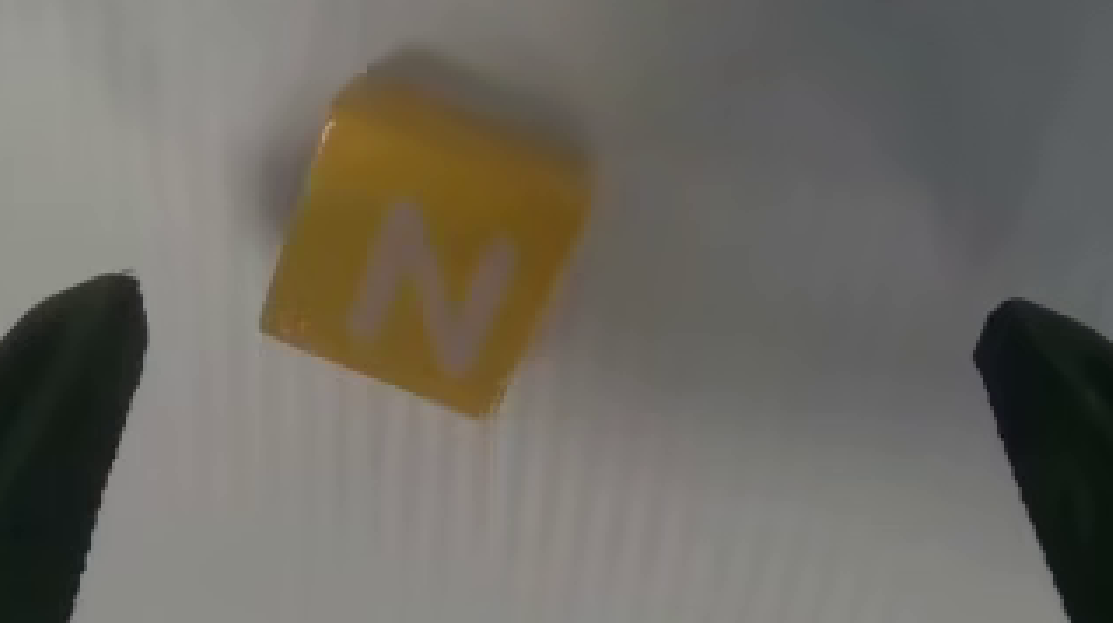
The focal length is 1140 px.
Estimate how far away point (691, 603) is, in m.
0.159
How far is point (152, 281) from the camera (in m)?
0.147
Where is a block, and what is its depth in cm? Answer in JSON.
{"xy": [446, 204], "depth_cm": 12.0}
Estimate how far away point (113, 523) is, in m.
0.166
